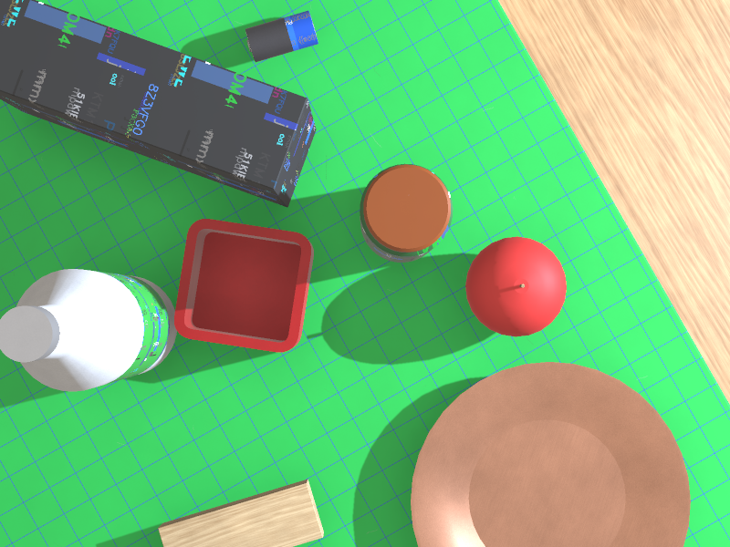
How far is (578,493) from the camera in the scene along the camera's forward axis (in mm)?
988

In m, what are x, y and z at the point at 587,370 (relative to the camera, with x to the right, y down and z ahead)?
(0.165, 0.072, 0.972)

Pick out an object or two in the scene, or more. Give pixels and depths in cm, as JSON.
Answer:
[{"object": "block", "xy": [251, 521], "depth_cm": 96.8}, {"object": "box", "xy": [153, 100], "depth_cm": 84.7}]

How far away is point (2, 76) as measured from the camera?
33.34 inches

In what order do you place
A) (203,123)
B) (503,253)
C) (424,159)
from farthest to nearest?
(424,159) → (503,253) → (203,123)

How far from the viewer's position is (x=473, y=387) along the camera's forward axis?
0.97 meters

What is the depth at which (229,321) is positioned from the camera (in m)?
0.99

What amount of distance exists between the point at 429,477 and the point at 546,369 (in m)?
0.12

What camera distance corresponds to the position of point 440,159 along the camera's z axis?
99.8 centimetres

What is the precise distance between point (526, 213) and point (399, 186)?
0.570 ft

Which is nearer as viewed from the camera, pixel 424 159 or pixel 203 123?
pixel 203 123

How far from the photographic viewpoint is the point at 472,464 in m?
0.99

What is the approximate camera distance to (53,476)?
3.255 ft

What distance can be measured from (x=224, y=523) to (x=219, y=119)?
310 millimetres

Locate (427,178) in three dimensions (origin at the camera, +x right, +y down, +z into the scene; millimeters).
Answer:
(41, -62, 856)

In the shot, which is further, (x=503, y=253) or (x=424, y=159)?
(x=424, y=159)

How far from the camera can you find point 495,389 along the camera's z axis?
97.5 cm

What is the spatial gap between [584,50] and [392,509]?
103.8 cm
